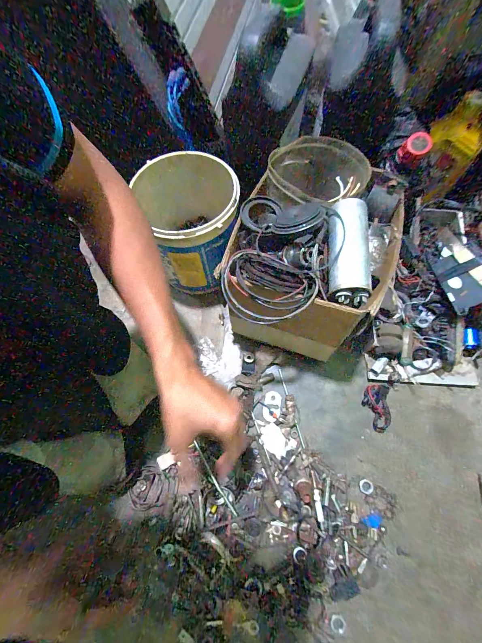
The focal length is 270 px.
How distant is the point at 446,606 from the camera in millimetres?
385

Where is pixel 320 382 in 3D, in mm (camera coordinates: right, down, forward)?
(147, 116, 499)

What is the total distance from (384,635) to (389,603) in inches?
1.48

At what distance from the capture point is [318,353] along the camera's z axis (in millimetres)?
501

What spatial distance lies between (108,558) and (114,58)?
28.63 inches

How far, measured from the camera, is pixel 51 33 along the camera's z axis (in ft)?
1.150

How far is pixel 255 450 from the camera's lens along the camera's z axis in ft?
1.501

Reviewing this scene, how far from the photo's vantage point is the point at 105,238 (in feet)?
0.998

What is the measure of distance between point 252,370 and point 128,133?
0.451 meters

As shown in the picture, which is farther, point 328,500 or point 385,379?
point 385,379

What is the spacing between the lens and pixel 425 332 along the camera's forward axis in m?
0.475

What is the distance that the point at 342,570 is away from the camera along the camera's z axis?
0.391 metres

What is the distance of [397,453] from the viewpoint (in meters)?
0.456

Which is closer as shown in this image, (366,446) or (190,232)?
(190,232)

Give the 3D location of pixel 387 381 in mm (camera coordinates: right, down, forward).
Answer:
(264, 110, 489)

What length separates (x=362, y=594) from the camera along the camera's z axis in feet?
1.282

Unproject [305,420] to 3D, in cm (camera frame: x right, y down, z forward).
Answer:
(11.5, 18.0, 48.0)

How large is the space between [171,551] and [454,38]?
2.748ft

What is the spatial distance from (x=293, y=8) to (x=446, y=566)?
2.823 feet

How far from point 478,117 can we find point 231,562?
2.615ft

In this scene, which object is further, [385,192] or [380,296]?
[385,192]
